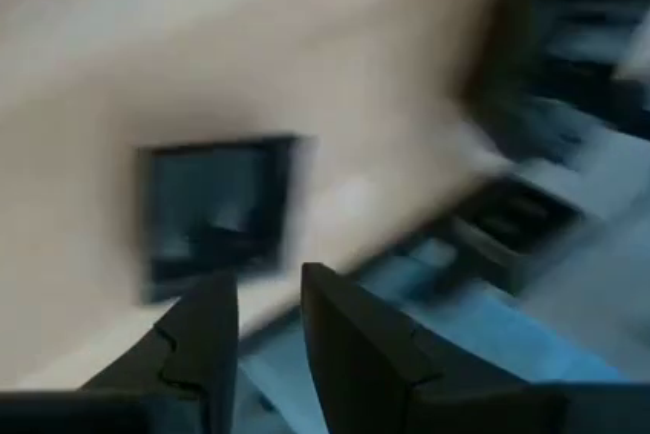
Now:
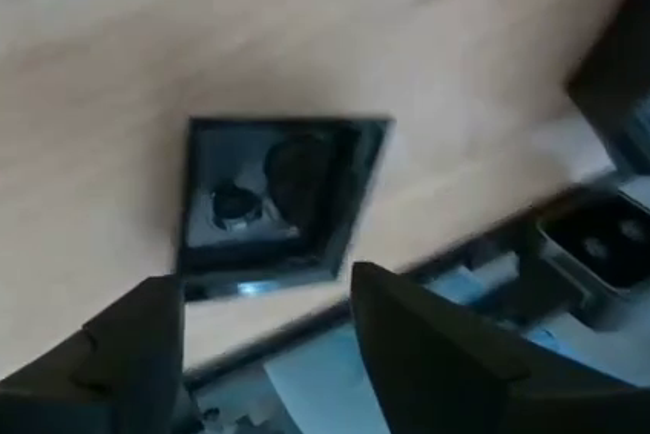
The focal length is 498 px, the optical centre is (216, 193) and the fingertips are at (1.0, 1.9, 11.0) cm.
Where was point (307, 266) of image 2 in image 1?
[263, 266]
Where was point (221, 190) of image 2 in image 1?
[176, 206]
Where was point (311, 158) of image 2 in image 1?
[250, 173]
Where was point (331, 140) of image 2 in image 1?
[264, 156]
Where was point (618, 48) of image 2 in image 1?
[483, 61]
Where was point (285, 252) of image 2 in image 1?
[244, 255]
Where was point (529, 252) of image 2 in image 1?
[449, 234]
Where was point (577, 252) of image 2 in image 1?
[487, 230]
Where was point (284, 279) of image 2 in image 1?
[246, 280]
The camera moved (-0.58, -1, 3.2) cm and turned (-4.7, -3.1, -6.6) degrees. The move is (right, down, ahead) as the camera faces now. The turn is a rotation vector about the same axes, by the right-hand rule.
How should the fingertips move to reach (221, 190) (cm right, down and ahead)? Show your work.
In image 1: (176, 206)
Lens distortion: small
Without the rotation = (176, 206) rotated by (4.7, 3.1, 6.6) degrees = (204, 162)
Disparity in y = 162 - 190 = -28 px
Pixels from centre = 162 - 193 = -31 px
Depth = (focal length · move down - pixels from centre · move ahead) / disparity = (498 · (-1) - (-31) · 3.2) / (-28) = (-498 - (-99.2)) / (-28) = -398.8 / (-28) = 14.2 cm
Right of the camera = (x - centre x) · depth / focal length = (221 - 216) · 14.2 / 498 = 0.1 cm
Down from the camera = (y - centre y) · depth / focal length = (190 - 193) · 14.2 / 498 = -0.1 cm
From the fingertips = (right, down, depth) - fingertips = (0.1, -0.1, 14.2) - (1.0, 1.9, 11.0) = (-0.9, -2.0, 3.2) cm
Between the fingers? no
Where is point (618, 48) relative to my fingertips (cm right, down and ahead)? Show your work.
In image 1: (483, 61)
Lens distortion: small
Without the rotation = (483, 61) rotated by (4.7, 3.1, 6.6) degrees = (542, 47)
Disparity in x = 542 - 618 = -76 px
Pixels from centre = 542 - 216 = 326 px
Depth = (focal length · move right - pixels from centre · move ahead) / disparity = (498 · (-0.58) - 326 · 3.2) / (-76) = (-288.84 - 1043.2) / (-76) = -1332.04 / (-76) = 17.5 cm
Right of the camera ≈ 14.3 cm
Down from the camera ≈ -5.2 cm
From the fingertips = (right, down, depth) - fingertips = (14.3, -5.2, 17.5) - (1.0, 1.9, 11.0) = (13.3, -7.1, 6.5) cm
Between the fingers? no
